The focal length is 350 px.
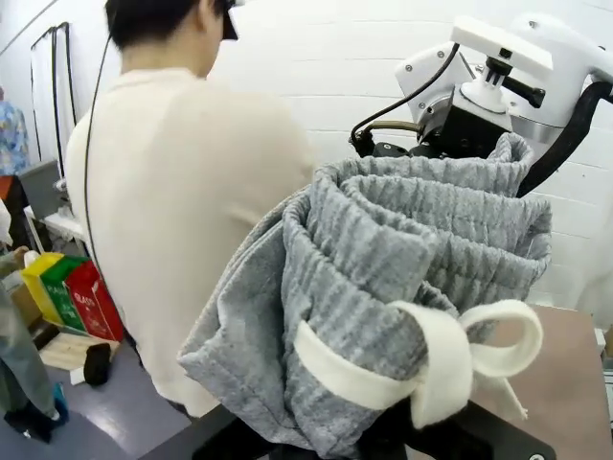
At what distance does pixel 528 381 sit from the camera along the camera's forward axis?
1.825 ft

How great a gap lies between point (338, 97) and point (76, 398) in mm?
2113

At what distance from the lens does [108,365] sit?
64.70 inches

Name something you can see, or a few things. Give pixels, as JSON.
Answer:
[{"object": "white drawstring", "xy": [431, 360]}, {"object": "gathered waistband", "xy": [420, 217]}]

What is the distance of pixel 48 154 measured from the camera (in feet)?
8.661

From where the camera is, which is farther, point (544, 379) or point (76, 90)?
point (76, 90)

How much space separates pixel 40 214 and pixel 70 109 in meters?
1.389

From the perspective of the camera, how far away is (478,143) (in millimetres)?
229

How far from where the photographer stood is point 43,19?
195.7 cm

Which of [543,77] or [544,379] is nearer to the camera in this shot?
[543,77]

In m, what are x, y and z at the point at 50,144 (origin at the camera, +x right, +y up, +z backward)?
(-2.384, 0.845, -2.544)

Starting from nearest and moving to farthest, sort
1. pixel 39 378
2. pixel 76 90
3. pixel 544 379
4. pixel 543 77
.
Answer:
pixel 543 77 → pixel 544 379 → pixel 39 378 → pixel 76 90

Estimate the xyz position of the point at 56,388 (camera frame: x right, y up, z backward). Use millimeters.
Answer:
(-1370, -846, -1417)

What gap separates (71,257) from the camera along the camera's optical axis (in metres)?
1.610

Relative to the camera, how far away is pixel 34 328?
1.751 m

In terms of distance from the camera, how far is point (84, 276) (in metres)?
1.519

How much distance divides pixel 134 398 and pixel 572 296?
2.399m

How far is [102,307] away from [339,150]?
144.5 cm
